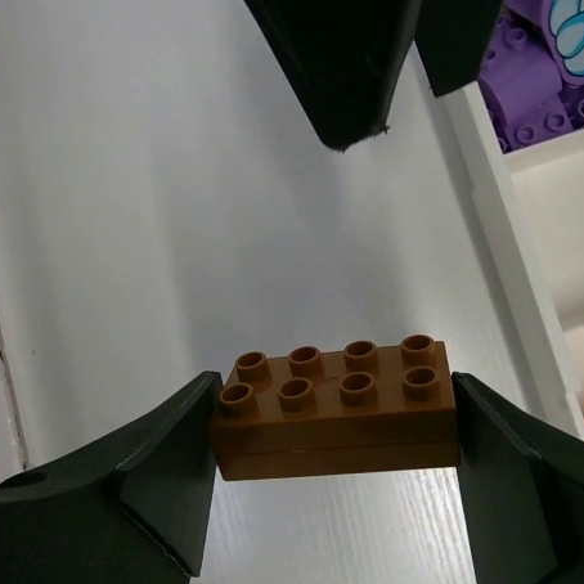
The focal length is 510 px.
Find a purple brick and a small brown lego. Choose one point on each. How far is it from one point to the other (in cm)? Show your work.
Purple brick: at (546, 122), depth ≈ 24.8 cm
Small brown lego: at (302, 404), depth ≈ 12.5 cm
Difference across the image ≈ 16.0 cm
Depth difference = 24.8 − 12.5 = 12.3 cm
Distance = √(difference across the image² + depth difference²) = √(16.0² + 12.3²) = 20.2 cm
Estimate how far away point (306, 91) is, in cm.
9.5
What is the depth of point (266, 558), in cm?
27.2
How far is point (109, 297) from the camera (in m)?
0.279
